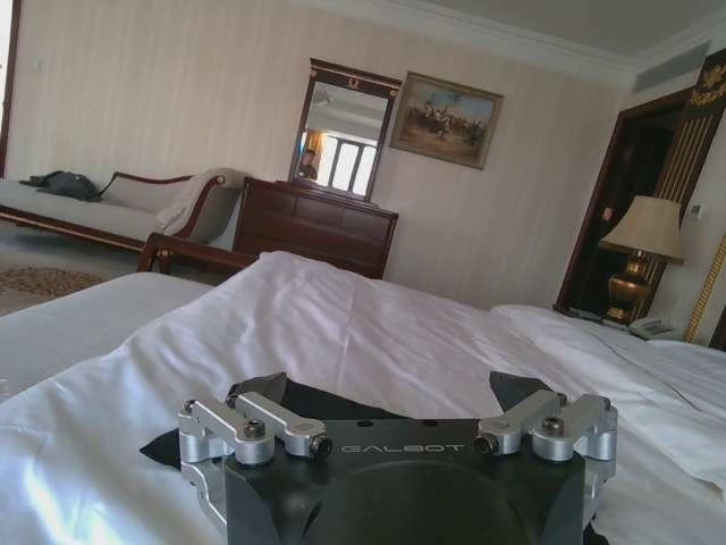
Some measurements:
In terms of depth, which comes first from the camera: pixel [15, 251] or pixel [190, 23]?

pixel [15, 251]

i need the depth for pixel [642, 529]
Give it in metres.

0.58

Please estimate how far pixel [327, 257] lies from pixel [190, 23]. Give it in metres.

2.15

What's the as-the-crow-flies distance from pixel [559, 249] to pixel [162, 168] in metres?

3.39

